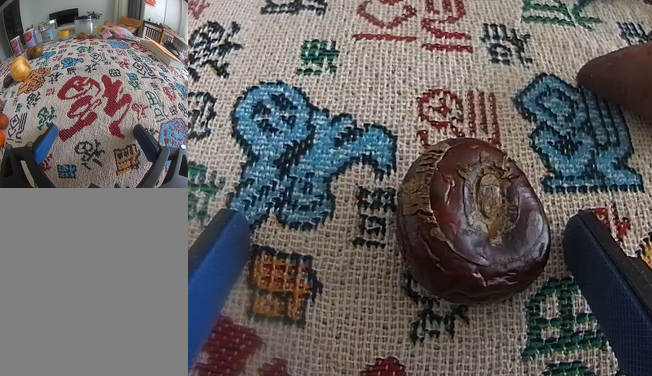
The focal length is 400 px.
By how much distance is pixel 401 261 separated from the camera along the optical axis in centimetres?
11.7

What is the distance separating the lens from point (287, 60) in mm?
147

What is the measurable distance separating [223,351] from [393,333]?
0.164ft

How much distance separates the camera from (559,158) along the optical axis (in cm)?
13.3

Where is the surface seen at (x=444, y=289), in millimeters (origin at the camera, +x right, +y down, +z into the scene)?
(6, 25, 97)

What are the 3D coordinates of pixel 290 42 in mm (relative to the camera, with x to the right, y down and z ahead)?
(-54, -59, 152)

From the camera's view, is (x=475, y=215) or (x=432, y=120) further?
(x=432, y=120)

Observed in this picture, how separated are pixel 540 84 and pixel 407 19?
63 millimetres

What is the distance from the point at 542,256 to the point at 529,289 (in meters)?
0.02

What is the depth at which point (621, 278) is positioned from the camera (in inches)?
3.19

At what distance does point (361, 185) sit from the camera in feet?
0.41

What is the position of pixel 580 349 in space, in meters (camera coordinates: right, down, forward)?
(0.047, 0.050, 0.105)

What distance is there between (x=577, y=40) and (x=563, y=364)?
0.428 feet

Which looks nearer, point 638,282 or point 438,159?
point 638,282

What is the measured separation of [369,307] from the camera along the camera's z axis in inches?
4.34

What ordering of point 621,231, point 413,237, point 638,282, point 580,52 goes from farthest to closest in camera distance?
point 580,52 > point 621,231 > point 413,237 > point 638,282

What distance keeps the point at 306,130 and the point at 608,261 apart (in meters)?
0.10

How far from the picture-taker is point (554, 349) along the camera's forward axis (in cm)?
10.6

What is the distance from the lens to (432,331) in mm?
108

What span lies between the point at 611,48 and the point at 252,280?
16.9 centimetres

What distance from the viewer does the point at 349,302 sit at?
0.363 ft

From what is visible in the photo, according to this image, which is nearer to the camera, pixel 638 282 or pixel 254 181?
pixel 638 282

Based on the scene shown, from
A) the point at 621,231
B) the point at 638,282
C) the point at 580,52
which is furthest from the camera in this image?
the point at 580,52
